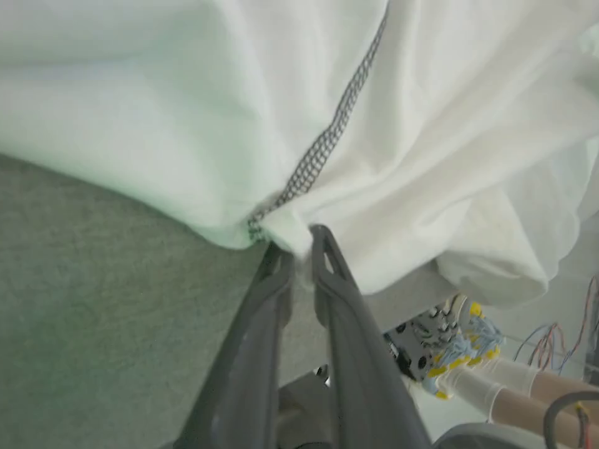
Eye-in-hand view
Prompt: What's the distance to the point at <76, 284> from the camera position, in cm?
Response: About 8.1 cm.

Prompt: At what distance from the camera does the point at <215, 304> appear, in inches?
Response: About 4.2 in.

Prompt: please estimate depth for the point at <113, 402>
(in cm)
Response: About 9.7 cm.

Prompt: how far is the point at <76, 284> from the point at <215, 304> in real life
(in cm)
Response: About 4.2 cm.

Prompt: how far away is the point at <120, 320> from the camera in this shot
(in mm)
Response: About 91 mm.

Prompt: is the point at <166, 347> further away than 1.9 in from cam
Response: Yes.

